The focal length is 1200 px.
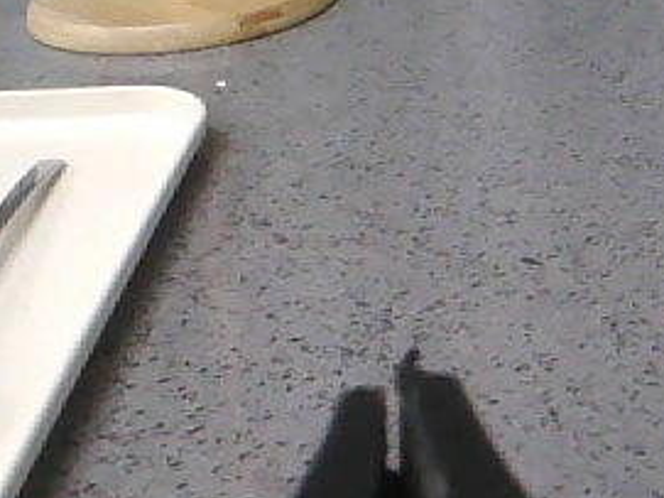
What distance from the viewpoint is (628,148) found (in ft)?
1.303

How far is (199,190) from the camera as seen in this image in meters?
0.399

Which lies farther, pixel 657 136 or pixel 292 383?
pixel 657 136

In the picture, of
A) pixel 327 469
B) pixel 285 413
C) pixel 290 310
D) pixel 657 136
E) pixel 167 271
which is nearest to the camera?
pixel 327 469

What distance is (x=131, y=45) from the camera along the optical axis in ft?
1.730

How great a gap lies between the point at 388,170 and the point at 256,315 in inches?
3.71

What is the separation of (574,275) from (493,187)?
0.202 ft

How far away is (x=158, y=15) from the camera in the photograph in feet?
1.766

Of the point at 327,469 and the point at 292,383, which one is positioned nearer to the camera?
the point at 327,469

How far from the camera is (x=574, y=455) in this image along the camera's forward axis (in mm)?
262

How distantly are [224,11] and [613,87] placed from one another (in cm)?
18.5

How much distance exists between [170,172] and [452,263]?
9.7 centimetres

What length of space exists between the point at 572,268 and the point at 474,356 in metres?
0.051

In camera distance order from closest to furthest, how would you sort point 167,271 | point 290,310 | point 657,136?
point 290,310, point 167,271, point 657,136

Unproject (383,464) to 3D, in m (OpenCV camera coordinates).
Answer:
(0.004, 0.017, 0.098)

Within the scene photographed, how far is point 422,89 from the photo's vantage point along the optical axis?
46.2 centimetres

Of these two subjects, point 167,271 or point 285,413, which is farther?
point 167,271

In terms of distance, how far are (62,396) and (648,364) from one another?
13.7cm

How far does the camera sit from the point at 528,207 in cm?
36.7

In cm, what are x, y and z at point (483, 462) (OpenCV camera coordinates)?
(1.2, 1.7, 9.7)

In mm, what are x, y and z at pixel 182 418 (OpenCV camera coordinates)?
(-35, 39, 288)

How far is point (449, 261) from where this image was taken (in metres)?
0.342

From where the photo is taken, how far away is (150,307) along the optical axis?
0.335 meters
